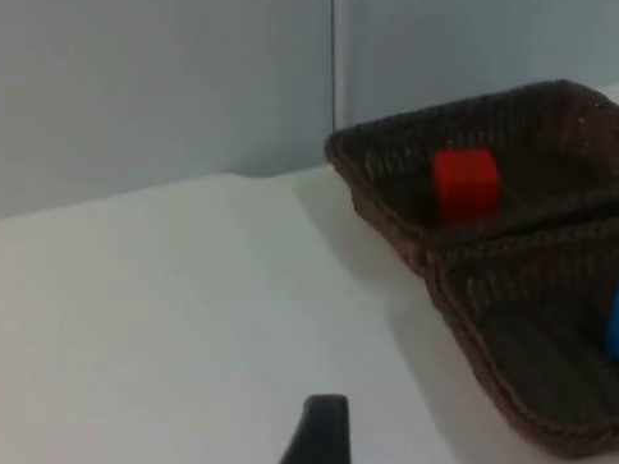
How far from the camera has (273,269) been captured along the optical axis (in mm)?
691

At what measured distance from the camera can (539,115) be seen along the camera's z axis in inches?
31.62

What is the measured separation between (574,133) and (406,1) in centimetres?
21.4

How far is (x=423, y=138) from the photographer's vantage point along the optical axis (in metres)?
0.763

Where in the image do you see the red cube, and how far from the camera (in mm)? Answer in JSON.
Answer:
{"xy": [466, 183], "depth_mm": 668}

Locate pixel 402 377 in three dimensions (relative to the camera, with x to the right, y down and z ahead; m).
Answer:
(0.069, 0.109, 0.585)

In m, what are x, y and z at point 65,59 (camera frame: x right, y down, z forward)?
(-0.214, -0.152, 0.695)

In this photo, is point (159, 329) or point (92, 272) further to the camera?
point (92, 272)

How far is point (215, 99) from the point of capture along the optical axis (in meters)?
0.768

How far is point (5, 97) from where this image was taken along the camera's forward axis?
0.697 metres

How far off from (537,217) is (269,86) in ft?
0.991

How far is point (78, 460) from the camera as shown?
21.04 inches

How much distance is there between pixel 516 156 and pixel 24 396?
1.672ft

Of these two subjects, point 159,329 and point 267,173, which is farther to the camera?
point 267,173

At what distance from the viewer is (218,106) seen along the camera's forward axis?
77.4cm

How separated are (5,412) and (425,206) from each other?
39.4 cm

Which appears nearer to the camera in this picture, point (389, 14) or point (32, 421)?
point (32, 421)

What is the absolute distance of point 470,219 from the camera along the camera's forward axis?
69.1 cm
